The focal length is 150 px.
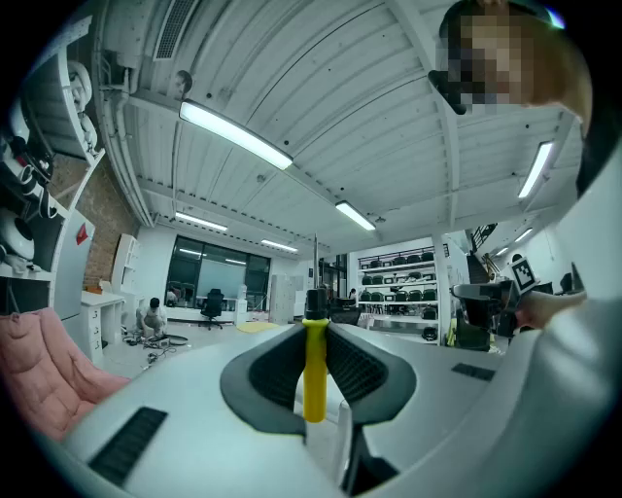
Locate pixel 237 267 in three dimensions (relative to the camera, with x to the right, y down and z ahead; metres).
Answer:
(-2.850, 0.610, 5.118)

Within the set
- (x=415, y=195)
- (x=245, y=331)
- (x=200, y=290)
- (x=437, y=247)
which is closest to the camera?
(x=245, y=331)

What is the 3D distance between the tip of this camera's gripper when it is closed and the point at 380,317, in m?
4.076

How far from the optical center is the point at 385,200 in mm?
2604

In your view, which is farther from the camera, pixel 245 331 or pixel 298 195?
pixel 298 195

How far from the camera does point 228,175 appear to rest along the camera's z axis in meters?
2.094

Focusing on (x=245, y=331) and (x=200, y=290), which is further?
(x=200, y=290)

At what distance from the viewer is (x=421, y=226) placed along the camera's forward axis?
3.426 meters

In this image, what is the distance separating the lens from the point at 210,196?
8.568 ft

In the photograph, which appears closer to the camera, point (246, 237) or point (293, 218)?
point (293, 218)

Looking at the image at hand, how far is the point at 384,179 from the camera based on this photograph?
2083 millimetres

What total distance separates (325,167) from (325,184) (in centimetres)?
35.9

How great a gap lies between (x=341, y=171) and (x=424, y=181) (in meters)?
1.404

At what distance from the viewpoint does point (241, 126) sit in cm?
101.9

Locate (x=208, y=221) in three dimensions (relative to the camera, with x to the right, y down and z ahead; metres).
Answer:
(-2.405, -0.696, 2.902)

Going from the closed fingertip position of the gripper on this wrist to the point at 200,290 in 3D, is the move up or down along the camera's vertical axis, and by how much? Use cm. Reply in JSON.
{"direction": "down", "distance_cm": 122.2}

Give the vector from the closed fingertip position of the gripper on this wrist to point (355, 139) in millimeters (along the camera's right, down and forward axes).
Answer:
(492, -1414, 1383)

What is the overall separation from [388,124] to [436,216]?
8.984ft

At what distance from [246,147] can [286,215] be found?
218.3 cm

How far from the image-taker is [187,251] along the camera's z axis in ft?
13.056

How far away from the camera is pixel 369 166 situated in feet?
6.184

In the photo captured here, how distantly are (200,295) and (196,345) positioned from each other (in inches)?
94.29

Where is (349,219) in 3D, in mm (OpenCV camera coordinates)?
(849, -775, 3414)

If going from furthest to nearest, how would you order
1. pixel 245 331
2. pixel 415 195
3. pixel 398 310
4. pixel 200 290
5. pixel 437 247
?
pixel 398 310 → pixel 200 290 → pixel 437 247 → pixel 415 195 → pixel 245 331

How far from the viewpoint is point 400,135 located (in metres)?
1.330

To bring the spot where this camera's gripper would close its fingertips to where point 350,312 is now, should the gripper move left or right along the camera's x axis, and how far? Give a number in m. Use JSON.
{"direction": "right", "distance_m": 0.601}

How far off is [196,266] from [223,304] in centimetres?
159.4
